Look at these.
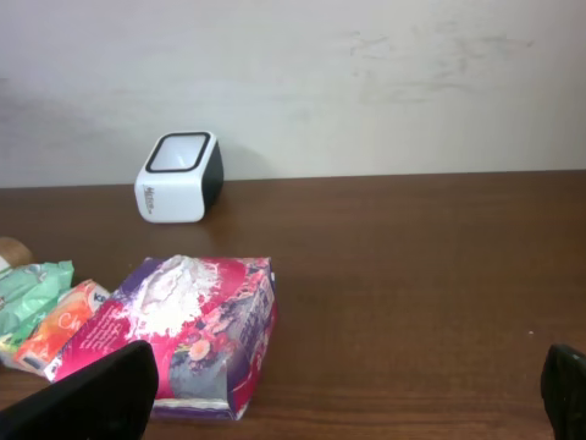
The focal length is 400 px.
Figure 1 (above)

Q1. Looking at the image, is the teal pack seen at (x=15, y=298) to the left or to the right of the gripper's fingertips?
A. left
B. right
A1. A.

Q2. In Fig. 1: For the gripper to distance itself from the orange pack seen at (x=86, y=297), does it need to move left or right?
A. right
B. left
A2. A.

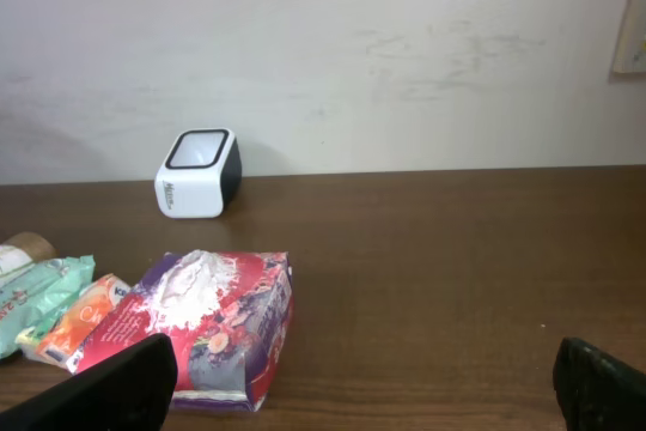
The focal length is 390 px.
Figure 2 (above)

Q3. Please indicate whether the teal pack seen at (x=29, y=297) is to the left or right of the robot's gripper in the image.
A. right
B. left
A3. B.

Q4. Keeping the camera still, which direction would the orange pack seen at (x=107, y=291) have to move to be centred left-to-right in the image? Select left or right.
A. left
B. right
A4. B.

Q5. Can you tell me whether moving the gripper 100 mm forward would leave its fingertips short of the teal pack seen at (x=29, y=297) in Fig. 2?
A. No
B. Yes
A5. B.

